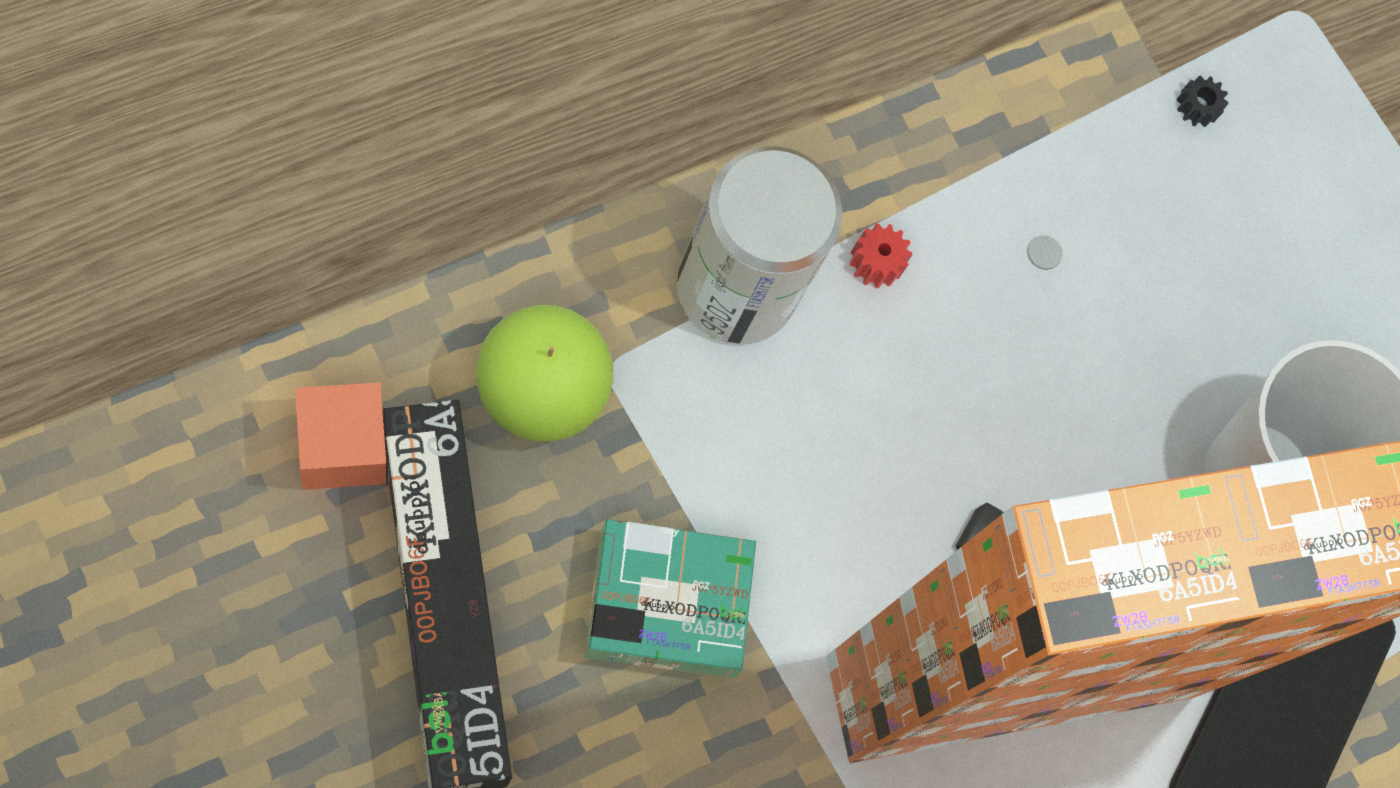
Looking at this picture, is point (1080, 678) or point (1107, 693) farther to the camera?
point (1107, 693)

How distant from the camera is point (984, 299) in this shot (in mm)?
1159

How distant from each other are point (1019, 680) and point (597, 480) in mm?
331

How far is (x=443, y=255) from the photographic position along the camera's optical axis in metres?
1.92

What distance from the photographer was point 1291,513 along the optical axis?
2.581 feet

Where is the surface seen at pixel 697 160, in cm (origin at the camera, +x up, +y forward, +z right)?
(22.0, 198.5, -0.2)

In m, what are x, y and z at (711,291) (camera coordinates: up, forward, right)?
(0.052, 1.072, 0.006)

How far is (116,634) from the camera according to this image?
1.04 metres

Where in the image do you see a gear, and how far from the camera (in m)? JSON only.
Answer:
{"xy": [880, 255], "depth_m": 1.136}

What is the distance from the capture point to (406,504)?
103.5 centimetres

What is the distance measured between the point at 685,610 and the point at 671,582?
16mm

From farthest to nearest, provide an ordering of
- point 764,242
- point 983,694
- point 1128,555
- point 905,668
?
point 764,242
point 905,668
point 983,694
point 1128,555

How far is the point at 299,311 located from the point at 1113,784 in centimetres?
101.7

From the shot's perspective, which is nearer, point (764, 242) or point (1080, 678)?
point (1080, 678)

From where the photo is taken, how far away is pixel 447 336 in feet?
3.64

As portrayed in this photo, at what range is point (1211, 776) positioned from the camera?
109.3cm

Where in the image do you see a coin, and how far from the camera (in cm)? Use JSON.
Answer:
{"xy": [1044, 252], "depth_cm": 117.0}

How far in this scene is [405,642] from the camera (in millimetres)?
1060

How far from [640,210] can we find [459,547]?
224mm
